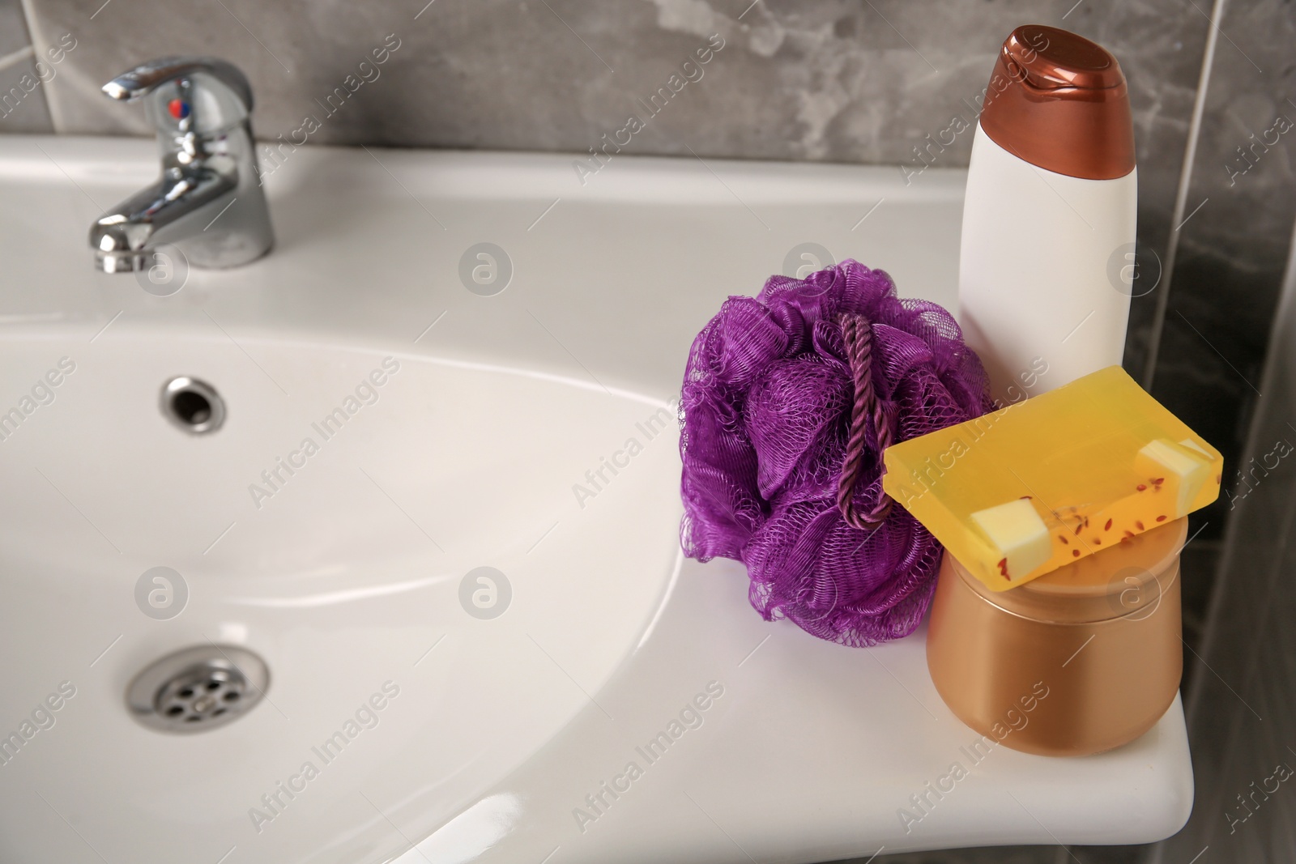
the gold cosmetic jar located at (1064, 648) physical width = 9 centimeters
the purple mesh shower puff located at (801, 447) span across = 11 centimeters
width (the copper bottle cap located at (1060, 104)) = 6 centimeters
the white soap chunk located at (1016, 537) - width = 2 centimeters
